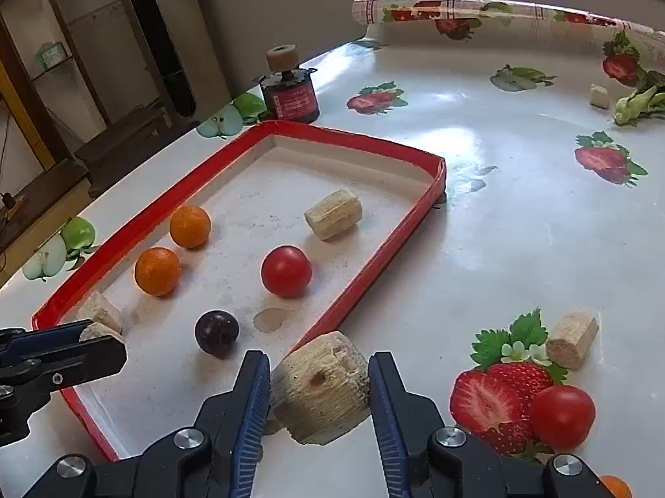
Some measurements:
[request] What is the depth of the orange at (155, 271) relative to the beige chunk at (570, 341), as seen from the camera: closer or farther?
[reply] farther
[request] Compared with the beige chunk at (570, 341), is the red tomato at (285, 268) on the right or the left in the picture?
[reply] left
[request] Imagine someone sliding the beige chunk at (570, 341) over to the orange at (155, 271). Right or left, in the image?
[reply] left
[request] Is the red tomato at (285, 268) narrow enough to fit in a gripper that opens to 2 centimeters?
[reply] No.
